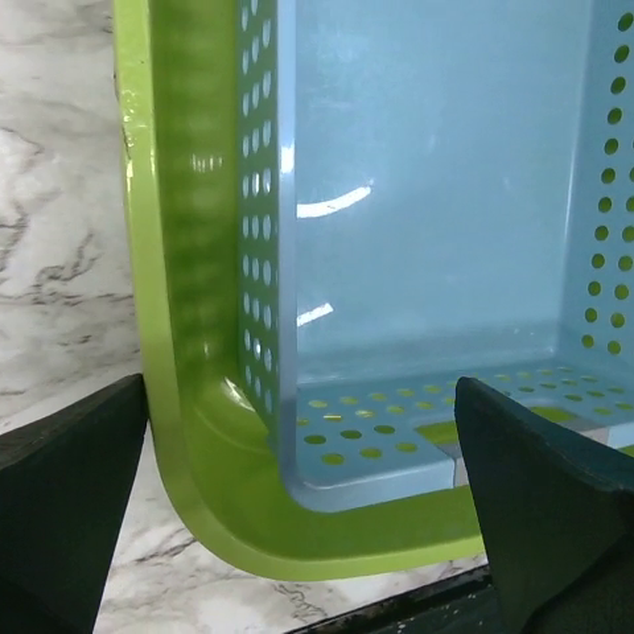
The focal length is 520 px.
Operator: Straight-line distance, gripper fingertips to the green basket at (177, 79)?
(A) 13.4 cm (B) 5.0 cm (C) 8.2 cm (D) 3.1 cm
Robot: A
